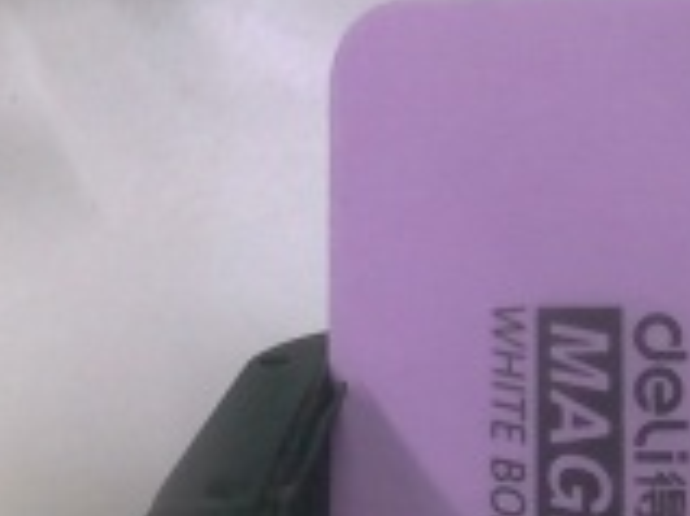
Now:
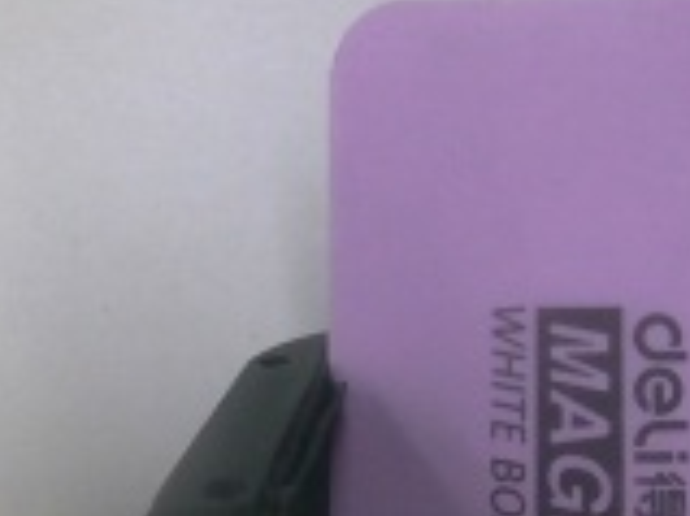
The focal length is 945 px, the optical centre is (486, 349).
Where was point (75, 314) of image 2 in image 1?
out of view
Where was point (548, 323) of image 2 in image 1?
moved
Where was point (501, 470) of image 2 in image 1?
moved
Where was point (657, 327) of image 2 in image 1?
moved
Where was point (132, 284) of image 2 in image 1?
out of view
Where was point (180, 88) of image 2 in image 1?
out of view
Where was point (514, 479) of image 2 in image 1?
moved
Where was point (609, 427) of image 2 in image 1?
moved
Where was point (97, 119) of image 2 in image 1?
out of view
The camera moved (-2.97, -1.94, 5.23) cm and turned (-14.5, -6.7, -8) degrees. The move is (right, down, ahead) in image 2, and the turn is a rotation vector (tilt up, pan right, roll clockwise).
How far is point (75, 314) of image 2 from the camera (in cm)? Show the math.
In image 1: out of view, so can't triangulate
Estimated depth ≈ 14.8 cm
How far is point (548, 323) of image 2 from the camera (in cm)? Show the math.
In image 1: it moved, so can't triangulate
Estimated depth ≈ 8.3 cm
